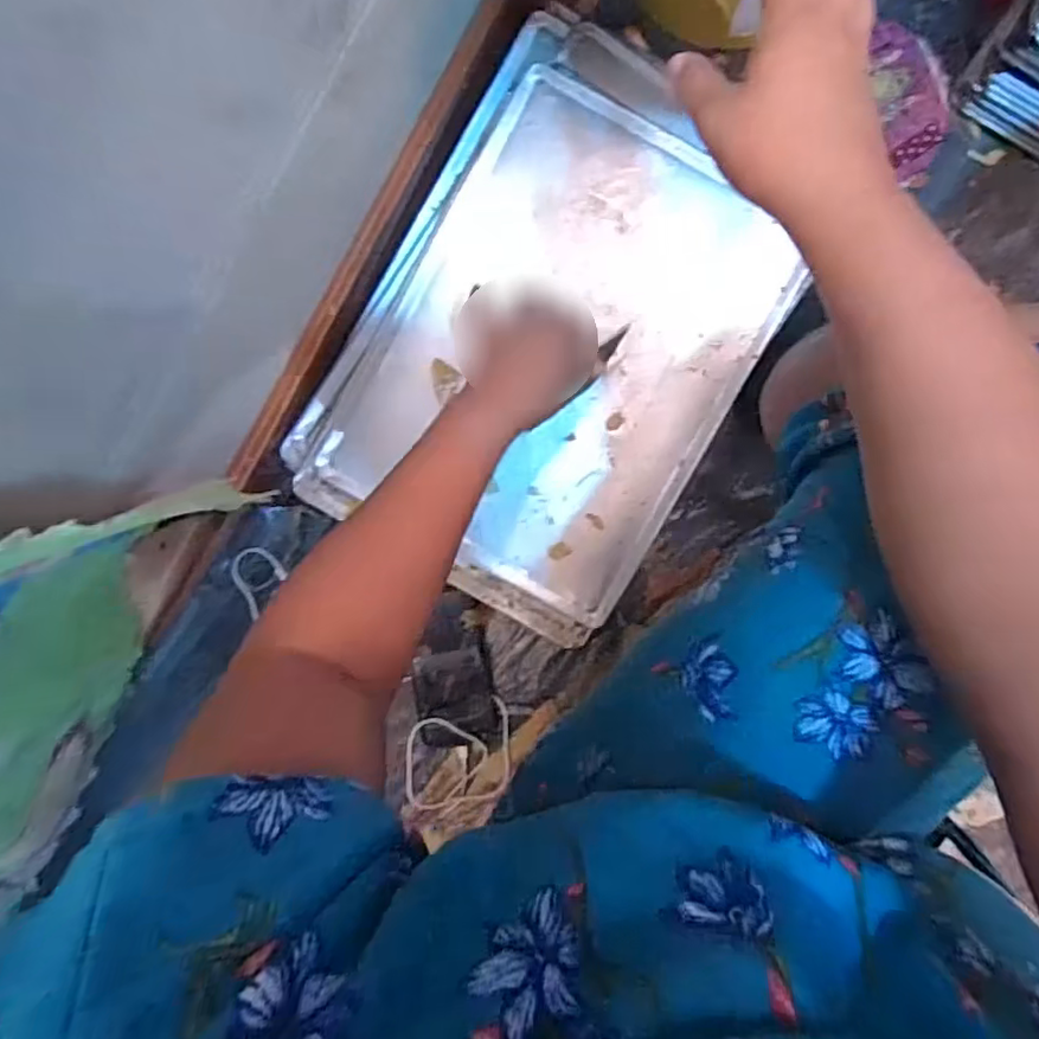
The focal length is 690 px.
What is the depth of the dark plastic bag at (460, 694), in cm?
77.7
